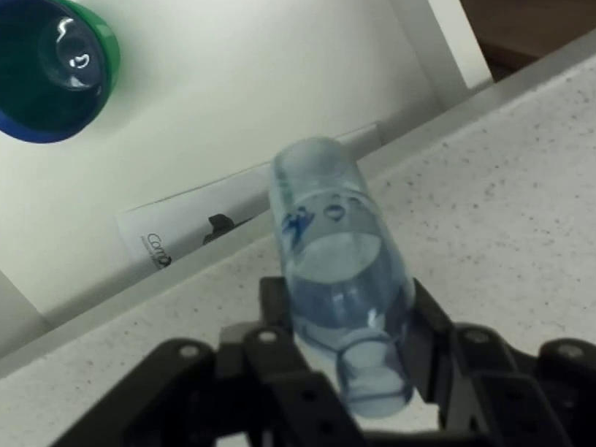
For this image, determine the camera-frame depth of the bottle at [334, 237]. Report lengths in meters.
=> 0.157
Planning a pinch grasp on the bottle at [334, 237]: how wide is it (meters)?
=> 0.035
